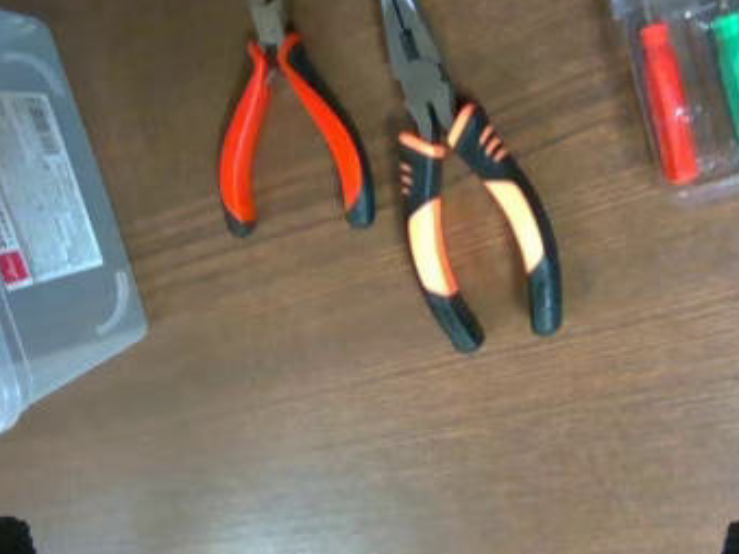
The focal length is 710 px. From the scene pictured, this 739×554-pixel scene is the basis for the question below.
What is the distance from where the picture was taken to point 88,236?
325 mm

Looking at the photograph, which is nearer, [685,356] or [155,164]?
[685,356]

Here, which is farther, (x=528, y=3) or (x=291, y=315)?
(x=291, y=315)

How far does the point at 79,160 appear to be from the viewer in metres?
0.334

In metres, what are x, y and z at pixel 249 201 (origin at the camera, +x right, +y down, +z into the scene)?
(-0.054, -0.033, 0.319)

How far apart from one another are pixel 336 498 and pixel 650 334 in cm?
16.6

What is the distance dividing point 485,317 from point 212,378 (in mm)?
144

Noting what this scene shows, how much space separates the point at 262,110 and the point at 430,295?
108mm

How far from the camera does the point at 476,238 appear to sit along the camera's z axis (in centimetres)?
28.7

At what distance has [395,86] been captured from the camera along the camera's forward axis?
28.6 cm

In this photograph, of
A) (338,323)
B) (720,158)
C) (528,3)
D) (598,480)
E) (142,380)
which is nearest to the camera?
(720,158)

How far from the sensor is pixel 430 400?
1.017 feet

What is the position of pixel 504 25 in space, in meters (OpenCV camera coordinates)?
(0.051, -0.094, 0.266)

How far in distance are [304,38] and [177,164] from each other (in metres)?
0.086

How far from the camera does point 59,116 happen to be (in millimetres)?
330

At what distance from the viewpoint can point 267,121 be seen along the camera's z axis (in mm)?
311

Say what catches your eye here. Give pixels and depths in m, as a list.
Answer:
- pliers (428, 99): 0.269 m
- cutters (321, 112): 0.288 m

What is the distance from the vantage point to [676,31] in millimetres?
231
